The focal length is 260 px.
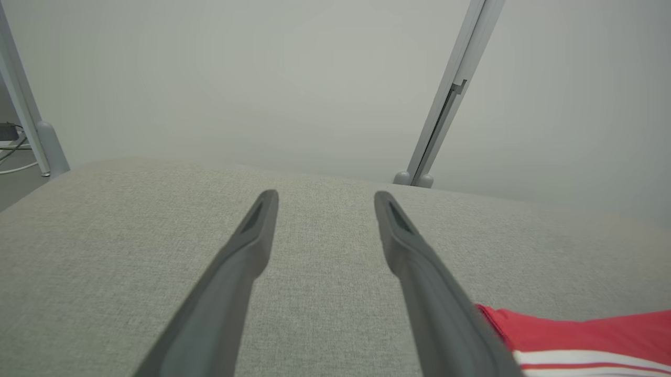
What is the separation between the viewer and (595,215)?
0.45 m

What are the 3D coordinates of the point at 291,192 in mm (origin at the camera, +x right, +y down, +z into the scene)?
(-61, 18, 348)

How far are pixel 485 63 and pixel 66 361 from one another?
77.4 centimetres

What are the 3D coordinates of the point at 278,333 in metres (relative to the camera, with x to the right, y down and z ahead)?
(-0.043, 0.114, 0.185)

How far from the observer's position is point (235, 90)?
1.999ft

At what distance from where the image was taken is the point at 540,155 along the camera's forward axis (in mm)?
701

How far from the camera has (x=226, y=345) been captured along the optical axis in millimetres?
60

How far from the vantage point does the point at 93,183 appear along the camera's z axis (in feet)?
1.01

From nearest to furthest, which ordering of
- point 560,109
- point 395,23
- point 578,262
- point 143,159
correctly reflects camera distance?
1. point 578,262
2. point 143,159
3. point 395,23
4. point 560,109

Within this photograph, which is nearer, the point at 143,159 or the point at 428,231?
the point at 428,231

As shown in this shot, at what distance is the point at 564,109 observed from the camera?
631mm

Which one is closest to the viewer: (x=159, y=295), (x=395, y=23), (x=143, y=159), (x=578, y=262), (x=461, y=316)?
(x=461, y=316)

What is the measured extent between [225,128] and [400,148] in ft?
1.53

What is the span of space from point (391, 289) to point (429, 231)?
110 millimetres

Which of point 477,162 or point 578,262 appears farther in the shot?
point 477,162

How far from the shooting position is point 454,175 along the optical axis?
29.21 inches

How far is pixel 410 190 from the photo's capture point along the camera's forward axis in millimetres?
411

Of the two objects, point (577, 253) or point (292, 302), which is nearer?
point (292, 302)

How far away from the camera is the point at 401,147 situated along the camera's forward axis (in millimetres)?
692

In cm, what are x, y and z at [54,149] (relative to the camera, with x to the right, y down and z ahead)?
(-82.2, -8.8, 69.3)

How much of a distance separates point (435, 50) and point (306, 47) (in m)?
0.29

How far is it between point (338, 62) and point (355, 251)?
463 mm

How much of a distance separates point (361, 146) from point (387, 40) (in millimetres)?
258
